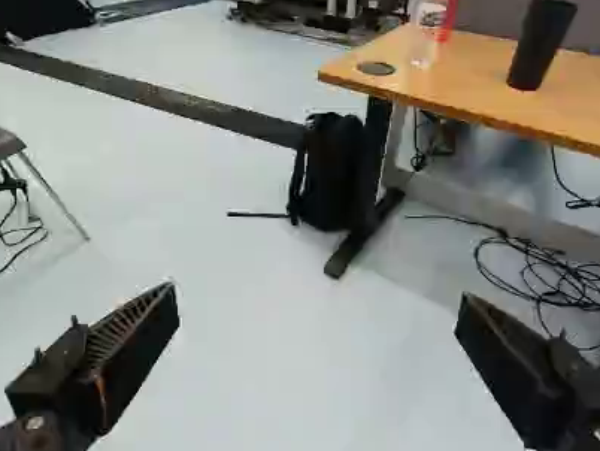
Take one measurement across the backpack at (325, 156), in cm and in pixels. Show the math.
Real span ≈ 43.7 cm
Opposite edges: (318, 227), (331, 112)
Apparent span = √((331 - 318)² + (227 - 112)²) = 116 px
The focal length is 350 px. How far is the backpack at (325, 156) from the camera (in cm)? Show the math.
Depth = focal length · real span / apparent span = 350 · 43.7 / 116 = 131.9 cm
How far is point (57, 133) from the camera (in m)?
1.948
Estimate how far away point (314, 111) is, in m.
2.209
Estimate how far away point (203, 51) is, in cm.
300.0
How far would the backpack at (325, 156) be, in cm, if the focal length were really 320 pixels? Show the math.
Depth = focal length · real span / apparent span = 320 · 43.7 / 116 = 120.6 cm
